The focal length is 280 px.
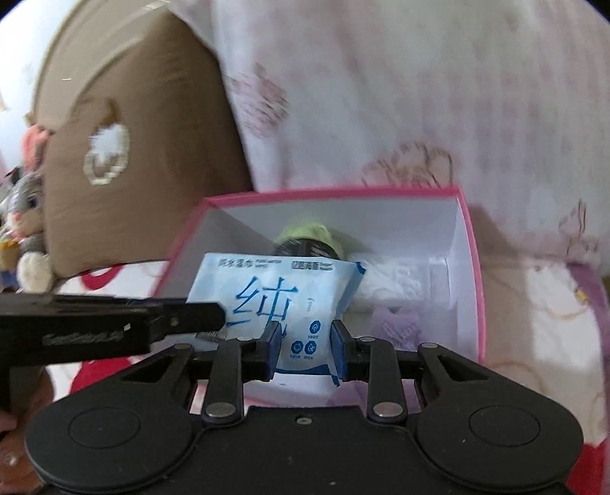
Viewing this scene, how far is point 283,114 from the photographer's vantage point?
0.842ft

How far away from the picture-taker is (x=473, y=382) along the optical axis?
61 millimetres

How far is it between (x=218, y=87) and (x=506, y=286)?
16.51 inches

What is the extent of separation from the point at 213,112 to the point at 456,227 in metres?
0.31

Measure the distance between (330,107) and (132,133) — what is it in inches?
10.44

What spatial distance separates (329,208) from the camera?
0.30 m

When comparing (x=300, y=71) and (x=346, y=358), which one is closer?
(x=346, y=358)

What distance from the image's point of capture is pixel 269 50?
0.696 ft

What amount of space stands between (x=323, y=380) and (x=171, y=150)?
1.050ft

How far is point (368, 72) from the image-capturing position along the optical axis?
0.21 meters

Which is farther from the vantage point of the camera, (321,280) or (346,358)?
(321,280)

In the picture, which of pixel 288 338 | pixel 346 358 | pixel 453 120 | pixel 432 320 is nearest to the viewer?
pixel 346 358

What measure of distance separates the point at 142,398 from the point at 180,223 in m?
0.35

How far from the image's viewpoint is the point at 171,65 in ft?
0.83

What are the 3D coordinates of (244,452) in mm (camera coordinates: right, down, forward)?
(-11, 37, 45)

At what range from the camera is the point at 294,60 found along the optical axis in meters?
0.21

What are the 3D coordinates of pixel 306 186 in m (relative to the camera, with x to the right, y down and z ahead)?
(0.004, -0.085, 0.309)

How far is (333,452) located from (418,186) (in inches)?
10.85

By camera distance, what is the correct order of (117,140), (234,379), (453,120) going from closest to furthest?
(234,379), (453,120), (117,140)

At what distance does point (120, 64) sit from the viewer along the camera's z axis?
0.28 meters

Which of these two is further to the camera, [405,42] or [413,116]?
[413,116]

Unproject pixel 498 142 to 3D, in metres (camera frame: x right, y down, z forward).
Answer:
(0.190, -0.117, 0.209)

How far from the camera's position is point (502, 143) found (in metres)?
0.21
